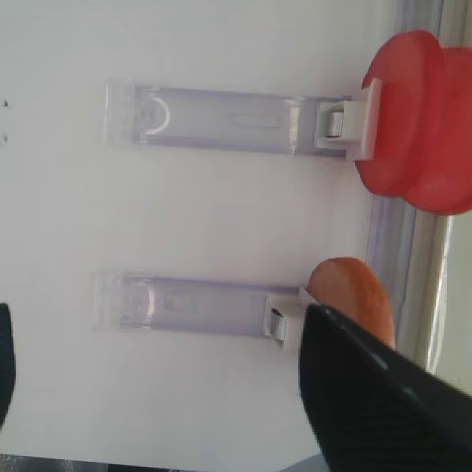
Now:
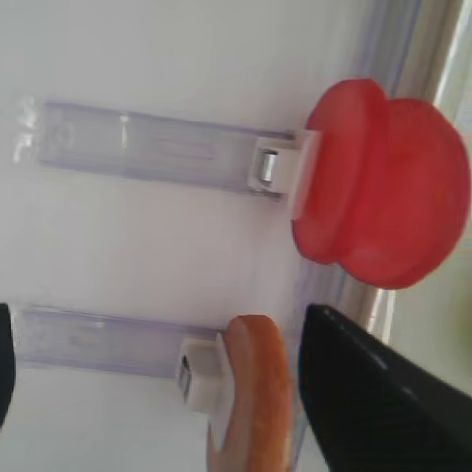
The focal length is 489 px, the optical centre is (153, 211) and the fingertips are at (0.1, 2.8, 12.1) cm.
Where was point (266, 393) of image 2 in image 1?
[366, 305]
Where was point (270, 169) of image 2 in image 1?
[336, 125]
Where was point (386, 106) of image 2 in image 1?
[440, 51]
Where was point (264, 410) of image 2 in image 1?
[367, 317]
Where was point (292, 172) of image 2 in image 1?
[360, 119]
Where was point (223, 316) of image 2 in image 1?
[303, 270]
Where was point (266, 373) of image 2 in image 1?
[363, 291]
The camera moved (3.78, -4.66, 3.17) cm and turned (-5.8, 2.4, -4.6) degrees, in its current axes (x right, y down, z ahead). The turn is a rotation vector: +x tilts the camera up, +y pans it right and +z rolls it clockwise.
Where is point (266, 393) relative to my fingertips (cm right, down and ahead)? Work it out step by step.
Match in image 1: (366, 305)
Lens distortion: small
Without the rotation = (366, 305) rotated by (5.8, -2.4, 4.6) degrees = (333, 269)
Parallax in y = 269 - 393 = -124 px
Pixels from centre = 269 - 211 = 58 px
Depth = (focal length · move down - pixels from centre · move ahead) / parallax = (489 · (-4.66) - 58 · 3.17) / (-124) = (-2278.74 - 183.86) / (-124) = -2462.6 / (-124) = 19.9 cm
Right of the camera = (x - centre x) · depth / focal length = (266 - 153) · 19.9 / 489 = 4.6 cm
Down from the camera = (y - centre y) · depth / focal length = (393 - 211) · 19.9 / 489 = 7.4 cm
Offset = (right, down, depth) - fingertips = (4.6, 7.4, 19.9) - (0.1, 2.8, 12.1) = (4.5, 4.6, 7.8) cm
Between the fingers? no
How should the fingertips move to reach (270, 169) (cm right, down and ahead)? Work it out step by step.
Match in image 1: (336, 125)
Lens distortion: small
Without the rotation = (336, 125) rotated by (5.8, -2.4, 4.6) degrees = (325, 89)
Parallax in y = 89 - 169 = -80 px
Pixels from centre = 89 - 211 = -122 px
Depth = (focal length · move down - pixels from centre · move ahead) / parallax = (489 · (-4.66) - (-122) · 3.17) / (-80) = (-2278.74 - (-386.74)) / (-80) = -1892 / (-80) = 23.6 cm
Right of the camera = (x - centre x) · depth / focal length = (270 - 153) · 23.6 / 489 = 5.6 cm
Down from the camera = (y - centre y) · depth / focal length = (169 - 211) · 23.6 / 489 = -2.0 cm
Offset = (right, down, depth) - fingertips = (5.6, -2.0, 23.6) - (0.1, 2.8, 12.1) = (5.5, -4.8, 11.5) cm
Between the fingers? no
